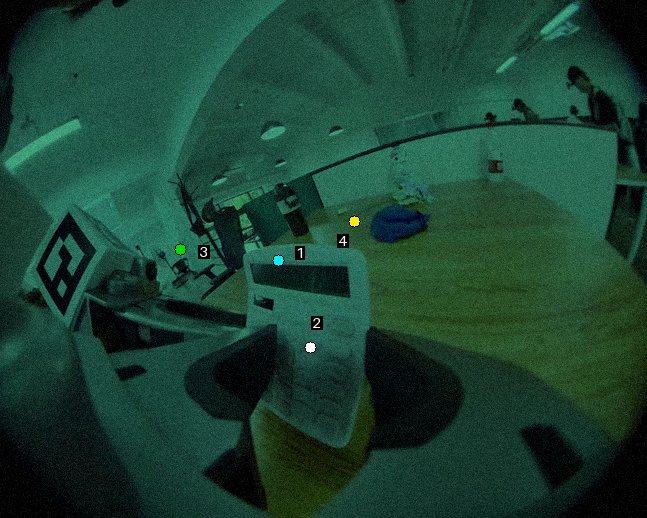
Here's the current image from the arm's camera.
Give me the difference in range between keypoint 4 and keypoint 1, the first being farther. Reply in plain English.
By about 45.2 cm.
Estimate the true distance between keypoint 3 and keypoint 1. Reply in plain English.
~502.7 cm
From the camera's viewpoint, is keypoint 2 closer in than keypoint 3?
yes
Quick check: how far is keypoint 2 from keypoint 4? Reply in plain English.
Roughly 50.9 cm in a straight line.
